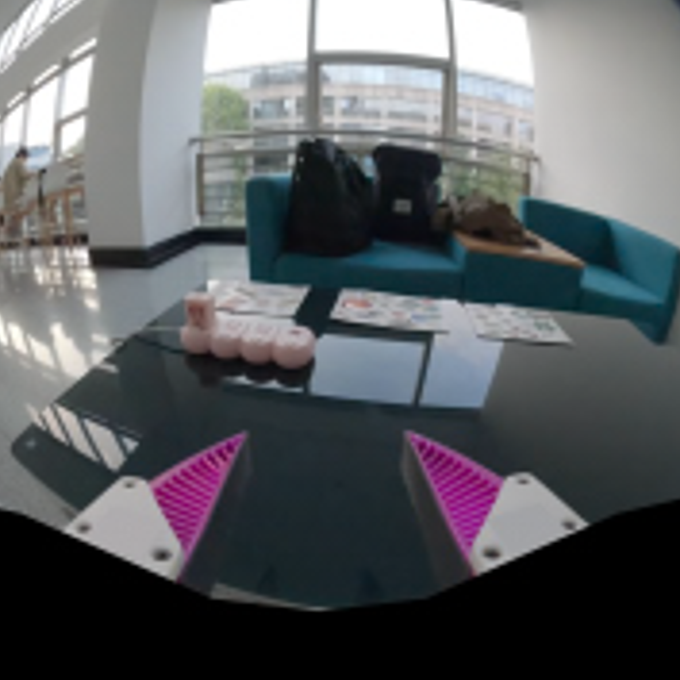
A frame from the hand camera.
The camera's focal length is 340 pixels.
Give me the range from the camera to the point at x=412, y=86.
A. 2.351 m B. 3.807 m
A.

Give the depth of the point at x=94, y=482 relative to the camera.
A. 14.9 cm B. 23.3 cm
B.

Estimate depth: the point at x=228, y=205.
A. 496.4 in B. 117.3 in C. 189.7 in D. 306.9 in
B.

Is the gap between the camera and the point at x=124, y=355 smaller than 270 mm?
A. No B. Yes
A.

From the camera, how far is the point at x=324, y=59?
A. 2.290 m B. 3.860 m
A.

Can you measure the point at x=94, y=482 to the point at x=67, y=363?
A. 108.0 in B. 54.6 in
B.

